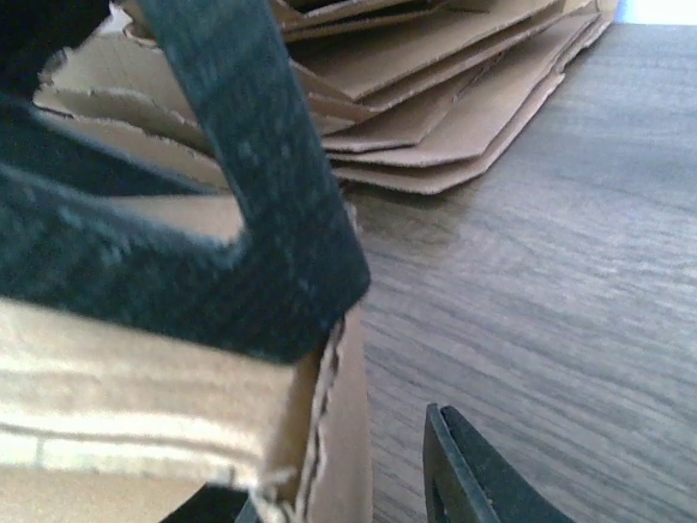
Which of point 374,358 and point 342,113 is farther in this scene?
point 342,113

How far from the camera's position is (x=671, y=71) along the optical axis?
30.4 cm

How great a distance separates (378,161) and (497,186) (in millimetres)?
65

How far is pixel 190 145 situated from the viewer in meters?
0.210

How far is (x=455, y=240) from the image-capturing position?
206 mm

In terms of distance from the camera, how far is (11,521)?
13.8 cm

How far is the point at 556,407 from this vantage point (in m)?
0.139

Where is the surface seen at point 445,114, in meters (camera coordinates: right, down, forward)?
(0.059, -0.090, 0.285)

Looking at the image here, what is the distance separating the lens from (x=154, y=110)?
21.4 cm

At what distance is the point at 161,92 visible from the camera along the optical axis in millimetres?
240

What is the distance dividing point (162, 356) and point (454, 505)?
49mm

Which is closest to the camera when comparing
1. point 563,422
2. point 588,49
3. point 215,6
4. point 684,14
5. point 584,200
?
point 215,6

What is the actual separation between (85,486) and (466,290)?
0.144 metres

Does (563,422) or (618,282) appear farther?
(618,282)

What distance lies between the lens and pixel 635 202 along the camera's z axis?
0.207m

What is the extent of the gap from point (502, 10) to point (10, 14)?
1.247ft

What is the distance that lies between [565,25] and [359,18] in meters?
0.172

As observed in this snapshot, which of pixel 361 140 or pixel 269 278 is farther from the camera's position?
pixel 361 140

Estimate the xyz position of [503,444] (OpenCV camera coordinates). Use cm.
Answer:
(4.5, 5.3, 13.3)

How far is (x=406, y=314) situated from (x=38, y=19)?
13.6cm

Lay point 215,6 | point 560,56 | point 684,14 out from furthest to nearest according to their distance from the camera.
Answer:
point 684,14, point 560,56, point 215,6

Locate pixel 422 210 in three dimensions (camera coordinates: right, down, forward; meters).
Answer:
(0.036, -0.025, 0.227)

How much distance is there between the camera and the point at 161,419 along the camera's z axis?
0.048 metres
